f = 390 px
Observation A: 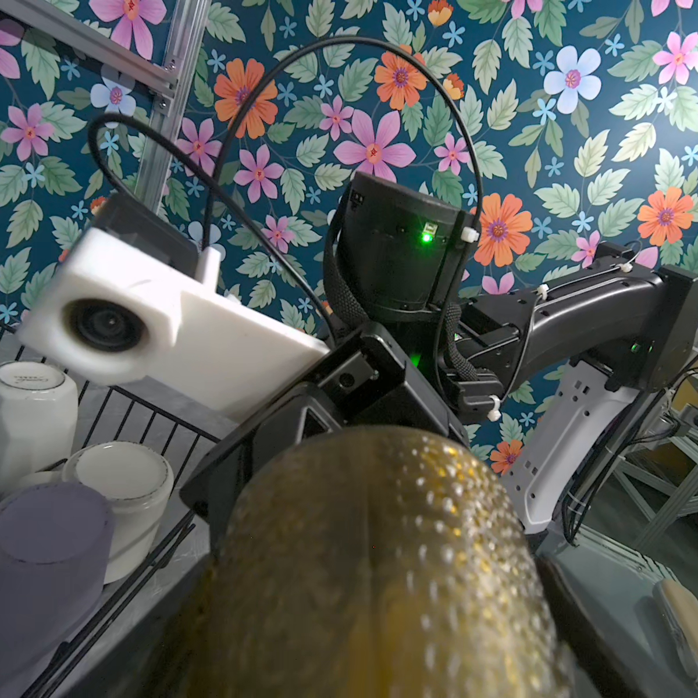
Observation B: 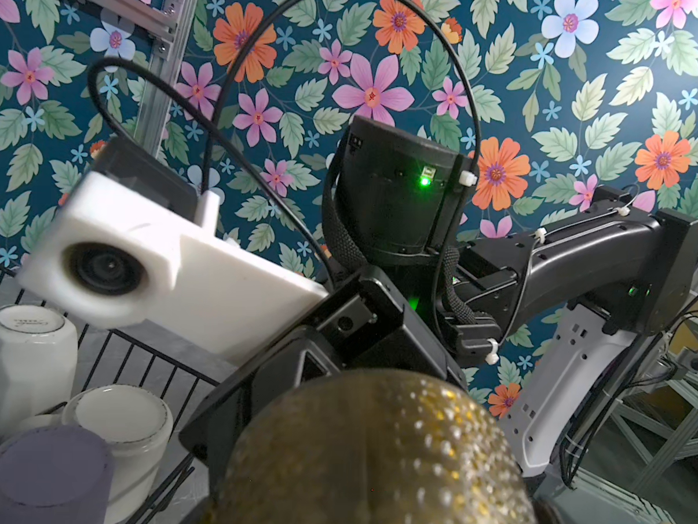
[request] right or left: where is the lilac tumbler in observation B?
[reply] Left.
